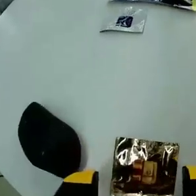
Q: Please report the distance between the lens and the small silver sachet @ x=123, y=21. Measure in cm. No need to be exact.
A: Seen from the camera, the small silver sachet @ x=123, y=21 lies at a depth of 18 centimeters.
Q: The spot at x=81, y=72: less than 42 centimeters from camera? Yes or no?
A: yes
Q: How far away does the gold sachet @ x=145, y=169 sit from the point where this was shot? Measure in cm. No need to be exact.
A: The distance between the lens and the gold sachet @ x=145, y=169 is 11 centimeters.
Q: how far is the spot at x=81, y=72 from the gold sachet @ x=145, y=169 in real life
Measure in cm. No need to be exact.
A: The distance separating the gold sachet @ x=145, y=169 and the spot at x=81, y=72 is roughly 13 centimeters.
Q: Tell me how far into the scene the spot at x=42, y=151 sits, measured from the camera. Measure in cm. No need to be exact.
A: The spot at x=42, y=151 lies at roughly 13 centimeters from the camera.
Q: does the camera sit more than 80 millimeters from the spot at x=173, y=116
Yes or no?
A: yes
